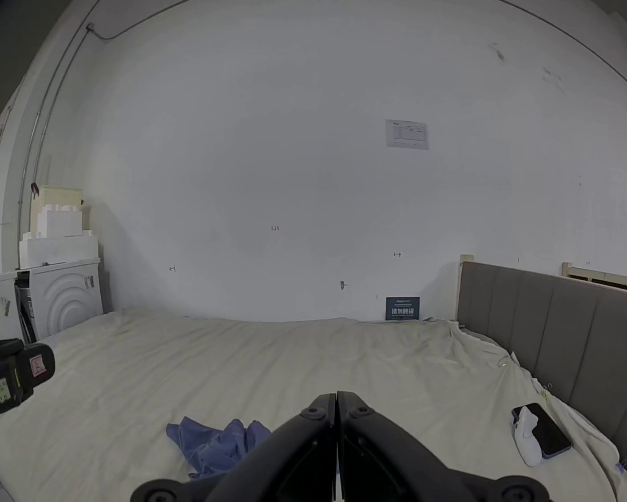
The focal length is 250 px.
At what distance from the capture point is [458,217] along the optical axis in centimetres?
114.9

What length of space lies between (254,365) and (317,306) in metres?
0.578

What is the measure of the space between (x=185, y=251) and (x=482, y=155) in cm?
171.8

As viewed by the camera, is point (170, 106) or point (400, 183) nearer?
point (400, 183)

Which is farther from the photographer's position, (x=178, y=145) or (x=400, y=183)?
(x=178, y=145)

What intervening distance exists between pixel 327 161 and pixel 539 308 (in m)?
1.093

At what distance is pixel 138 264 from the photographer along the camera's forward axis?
4.526 feet

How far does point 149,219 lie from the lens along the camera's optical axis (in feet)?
4.466

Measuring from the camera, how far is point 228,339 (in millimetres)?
937

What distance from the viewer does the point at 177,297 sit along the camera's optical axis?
134.2 centimetres

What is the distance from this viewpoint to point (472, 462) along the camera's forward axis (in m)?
0.266

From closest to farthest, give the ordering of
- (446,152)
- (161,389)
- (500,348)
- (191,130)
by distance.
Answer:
(161,389) → (500,348) → (446,152) → (191,130)

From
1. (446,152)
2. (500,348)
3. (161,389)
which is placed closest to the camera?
(161,389)

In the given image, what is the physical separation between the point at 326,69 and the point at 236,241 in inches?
42.24

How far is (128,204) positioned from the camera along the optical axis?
1.384 meters

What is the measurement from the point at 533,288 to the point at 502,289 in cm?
17.0

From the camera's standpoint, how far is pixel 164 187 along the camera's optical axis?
52.88 inches

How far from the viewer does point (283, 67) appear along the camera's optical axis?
4.086 ft

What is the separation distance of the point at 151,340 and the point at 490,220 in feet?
5.597

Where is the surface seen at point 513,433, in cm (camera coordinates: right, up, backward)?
(39.2, -35.0, -29.5)

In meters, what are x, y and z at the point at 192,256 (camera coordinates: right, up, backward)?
(-0.675, -0.013, -1.324)

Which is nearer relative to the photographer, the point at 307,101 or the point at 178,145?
the point at 307,101

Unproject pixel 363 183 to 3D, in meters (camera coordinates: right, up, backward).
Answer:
(0.241, 0.338, -1.209)
